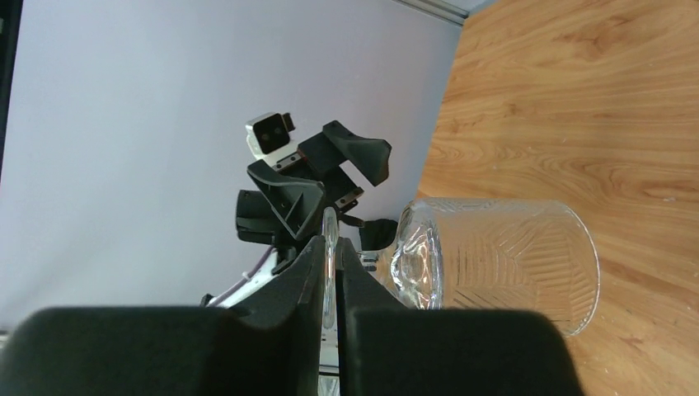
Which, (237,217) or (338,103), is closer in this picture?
(237,217)

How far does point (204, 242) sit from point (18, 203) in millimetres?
405

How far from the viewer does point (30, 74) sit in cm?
74.5

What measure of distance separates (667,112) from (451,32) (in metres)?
0.642

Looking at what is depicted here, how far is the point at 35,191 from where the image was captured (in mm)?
788

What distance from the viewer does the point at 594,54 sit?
478 millimetres

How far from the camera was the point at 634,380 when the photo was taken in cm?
34.8

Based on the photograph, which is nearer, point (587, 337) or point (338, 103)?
point (587, 337)

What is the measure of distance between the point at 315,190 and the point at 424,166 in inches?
24.56

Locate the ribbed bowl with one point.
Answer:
[504,262]

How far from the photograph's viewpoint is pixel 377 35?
2.890 feet

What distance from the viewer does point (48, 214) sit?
80.2 centimetres

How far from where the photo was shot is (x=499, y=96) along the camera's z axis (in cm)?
66.4

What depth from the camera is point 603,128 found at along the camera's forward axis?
44.0 cm

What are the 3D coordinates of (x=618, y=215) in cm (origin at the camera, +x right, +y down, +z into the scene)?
(31.0, 2.3, 39.9)

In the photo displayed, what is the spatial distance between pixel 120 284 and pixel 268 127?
2.301 ft

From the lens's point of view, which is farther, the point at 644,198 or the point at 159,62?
the point at 159,62

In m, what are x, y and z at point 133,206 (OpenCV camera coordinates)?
(-0.506, 0.025, 0.837)
